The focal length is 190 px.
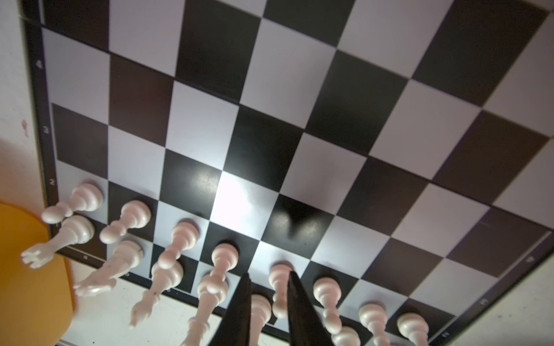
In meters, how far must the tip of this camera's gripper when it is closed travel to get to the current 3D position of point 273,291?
0.040

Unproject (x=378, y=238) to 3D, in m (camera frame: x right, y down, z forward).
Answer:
(0.060, 0.033, 0.104)

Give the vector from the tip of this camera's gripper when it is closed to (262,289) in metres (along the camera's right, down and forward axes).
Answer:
(-0.002, 0.021, 0.033)

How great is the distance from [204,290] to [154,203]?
0.059 meters

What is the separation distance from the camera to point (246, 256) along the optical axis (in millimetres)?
119

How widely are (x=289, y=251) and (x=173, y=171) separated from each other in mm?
78

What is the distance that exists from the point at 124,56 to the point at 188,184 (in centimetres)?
6.2

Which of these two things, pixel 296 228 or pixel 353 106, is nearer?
pixel 353 106

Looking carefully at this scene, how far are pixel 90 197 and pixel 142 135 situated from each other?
5.0 centimetres

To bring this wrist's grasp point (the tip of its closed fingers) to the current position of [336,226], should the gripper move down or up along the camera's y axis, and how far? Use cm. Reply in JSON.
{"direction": "up", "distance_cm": 2.3}

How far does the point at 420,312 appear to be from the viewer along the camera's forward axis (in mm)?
119

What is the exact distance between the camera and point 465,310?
0.374 ft

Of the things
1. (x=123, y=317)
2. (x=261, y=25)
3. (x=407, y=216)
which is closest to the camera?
(x=261, y=25)

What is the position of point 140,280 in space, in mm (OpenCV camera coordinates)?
(-91, 74, 140)

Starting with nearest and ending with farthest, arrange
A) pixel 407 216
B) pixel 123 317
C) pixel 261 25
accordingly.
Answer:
pixel 261 25 → pixel 407 216 → pixel 123 317

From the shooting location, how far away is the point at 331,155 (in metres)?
0.092

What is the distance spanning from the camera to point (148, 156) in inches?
4.09

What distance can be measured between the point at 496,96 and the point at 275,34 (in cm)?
9.0

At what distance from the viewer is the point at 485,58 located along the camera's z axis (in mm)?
73

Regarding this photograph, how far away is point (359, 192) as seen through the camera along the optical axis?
9.7 cm

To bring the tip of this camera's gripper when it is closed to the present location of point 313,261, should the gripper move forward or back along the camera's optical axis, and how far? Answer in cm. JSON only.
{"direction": "forward", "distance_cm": 2.0}

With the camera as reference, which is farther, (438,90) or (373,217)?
(373,217)

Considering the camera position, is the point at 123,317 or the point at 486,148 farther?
the point at 123,317

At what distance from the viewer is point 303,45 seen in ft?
0.256

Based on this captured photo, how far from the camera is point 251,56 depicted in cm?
8.2

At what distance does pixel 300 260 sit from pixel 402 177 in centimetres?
6.9

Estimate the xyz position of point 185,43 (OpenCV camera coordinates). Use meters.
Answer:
(-0.034, -0.051, 0.083)
